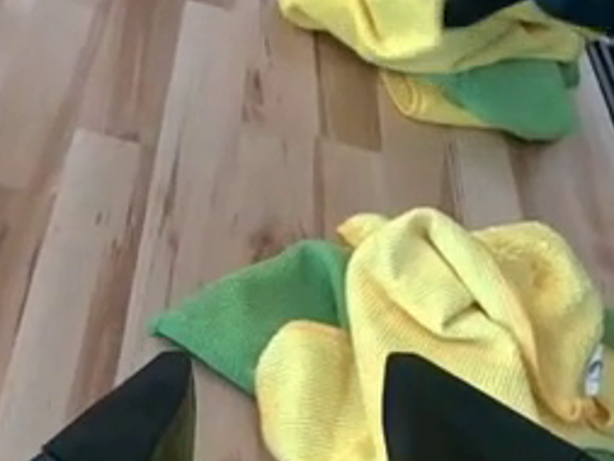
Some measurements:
Which one is less deep in the scene, point (552, 32) or point (117, 428)? Reply in plain English. Answer: Of point (117, 428) and point (552, 32), the one nearer the lens is point (117, 428).
What's the distance to point (299, 265) from the camera position? (in cm) Reply in plain English. Answer: Relative to the camera, point (299, 265) sits at a depth of 38.2 centimeters.
Report the depth value at point (573, 81). (in cm) Reply in plain English. Answer: Measured from the camera, point (573, 81) is 56.6 centimeters away.
how far apart point (117, 428) and point (299, 265)
(in cm) Reply in plain English. Answer: Measured point to point, point (117, 428) and point (299, 265) are 30.5 centimeters apart.
Does point (243, 433) or point (556, 120) sit farther from the camera? Reply in plain English. Answer: Of the two, point (243, 433) and point (556, 120), the farther is point (556, 120).
quick q: point (112, 10) under 80 centimeters from the cam? Answer: yes
